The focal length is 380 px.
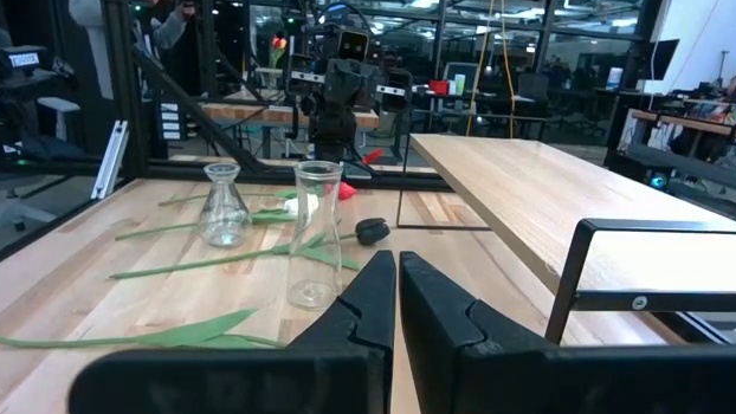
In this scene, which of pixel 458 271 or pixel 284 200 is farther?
pixel 284 200

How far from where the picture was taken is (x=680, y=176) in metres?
2.977

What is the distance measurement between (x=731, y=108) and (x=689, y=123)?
0.276m

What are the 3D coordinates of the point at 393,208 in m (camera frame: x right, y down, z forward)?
(0.044, 0.003, 0.667)

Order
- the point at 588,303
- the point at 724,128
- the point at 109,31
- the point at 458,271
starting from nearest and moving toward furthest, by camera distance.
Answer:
the point at 588,303 < the point at 458,271 < the point at 109,31 < the point at 724,128

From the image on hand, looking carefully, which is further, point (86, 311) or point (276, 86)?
point (276, 86)

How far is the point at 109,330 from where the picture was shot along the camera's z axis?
339 millimetres

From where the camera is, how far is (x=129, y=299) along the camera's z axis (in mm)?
381

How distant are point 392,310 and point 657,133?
13.993 feet

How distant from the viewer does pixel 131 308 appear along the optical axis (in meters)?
0.370

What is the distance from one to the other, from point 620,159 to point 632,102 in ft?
2.543

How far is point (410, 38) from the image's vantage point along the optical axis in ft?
14.068

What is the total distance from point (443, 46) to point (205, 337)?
14.675ft

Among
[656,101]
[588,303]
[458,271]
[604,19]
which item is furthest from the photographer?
[604,19]

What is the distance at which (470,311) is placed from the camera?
6.9 centimetres

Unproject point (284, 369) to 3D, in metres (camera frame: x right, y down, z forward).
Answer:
(-0.008, 0.015, 0.035)

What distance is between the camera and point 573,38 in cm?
420.1

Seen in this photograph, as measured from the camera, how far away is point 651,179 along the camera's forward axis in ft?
9.562

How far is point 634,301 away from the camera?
0.604ft

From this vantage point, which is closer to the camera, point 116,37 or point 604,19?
point 116,37

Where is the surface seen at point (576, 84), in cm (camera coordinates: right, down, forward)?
(236.3, -138.7, 430.1)

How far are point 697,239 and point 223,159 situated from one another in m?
0.779

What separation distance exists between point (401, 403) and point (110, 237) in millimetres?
429
